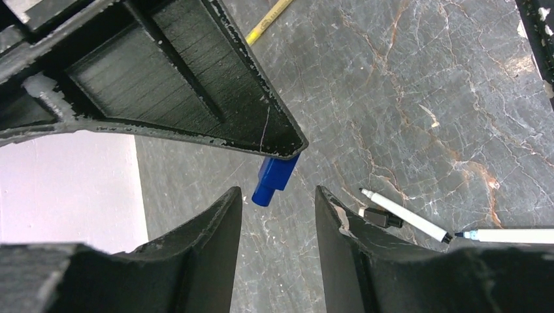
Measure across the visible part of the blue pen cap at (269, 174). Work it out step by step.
True size: about 1.4 cm
Edge pixels: (259, 170), (287, 183)
Apparent size = sqrt((287 - 259)^2 + (183 - 170)^2) = 31 px
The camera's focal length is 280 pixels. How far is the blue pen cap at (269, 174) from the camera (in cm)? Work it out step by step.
Distance = focal length * true size / apparent size = 280 * 1.4 / 31 = 12.6 cm
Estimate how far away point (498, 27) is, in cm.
20.1
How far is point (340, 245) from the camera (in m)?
0.08
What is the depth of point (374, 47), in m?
0.26
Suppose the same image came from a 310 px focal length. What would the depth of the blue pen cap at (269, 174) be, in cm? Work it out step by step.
Distance = focal length * true size / apparent size = 310 * 1.4 / 31 = 14.0 cm
